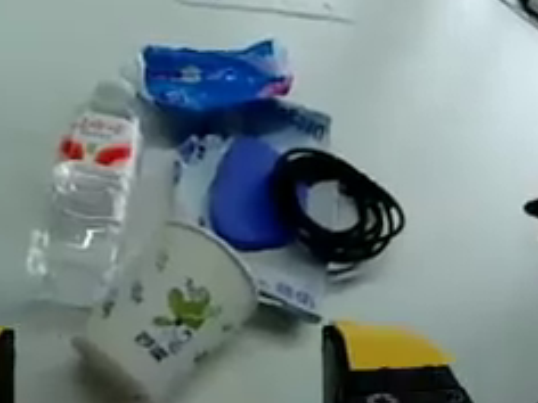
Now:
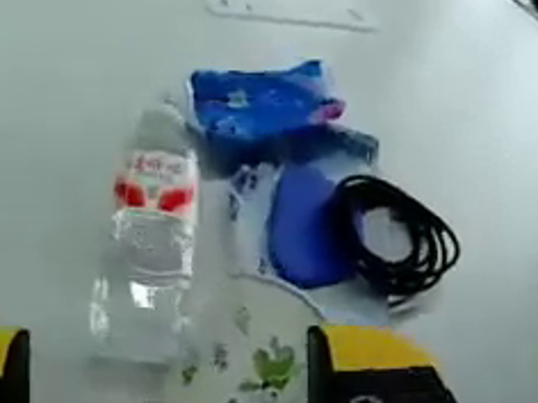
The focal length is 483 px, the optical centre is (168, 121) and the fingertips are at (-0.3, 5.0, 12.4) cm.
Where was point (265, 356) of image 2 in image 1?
[180, 295]
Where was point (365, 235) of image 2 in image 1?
[309, 205]
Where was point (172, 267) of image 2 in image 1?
[102, 213]
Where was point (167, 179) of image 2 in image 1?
[107, 138]
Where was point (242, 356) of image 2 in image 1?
[158, 293]
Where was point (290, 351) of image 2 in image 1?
[206, 293]
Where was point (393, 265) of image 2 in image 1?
[337, 234]
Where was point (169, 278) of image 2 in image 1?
[98, 222]
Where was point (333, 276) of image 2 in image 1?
[273, 241]
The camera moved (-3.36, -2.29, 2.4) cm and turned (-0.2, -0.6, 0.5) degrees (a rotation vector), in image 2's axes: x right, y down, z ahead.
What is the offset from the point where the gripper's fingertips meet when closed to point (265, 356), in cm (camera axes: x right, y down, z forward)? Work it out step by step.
Match in image 1: (180, 295)
Lens distortion: too large to triangulate
Estimated depth ~ 19.6 cm
Right of the camera ~ 4.4 cm
Down from the camera ~ 10.6 cm
From the fingertips = (right, down, depth) - fingertips = (4.4, 10.6, 19.6) - (-0.3, 5.0, 12.4) = (4.7, 5.6, 7.2) cm
Would closing now pinch that exact spot? no
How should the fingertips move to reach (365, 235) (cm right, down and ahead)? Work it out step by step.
Match in image 1: (309, 205)
Lens distortion: too large to triangulate
Estimated depth ~ 33.3 cm
Right of the camera ~ 14.8 cm
Down from the camera ~ 8.5 cm
From the fingertips = (right, down, depth) - fingertips = (14.8, 8.5, 33.3) - (-0.3, 5.0, 12.4) = (15.1, 3.5, 20.9) cm
Would closing now pinch that exact spot? no
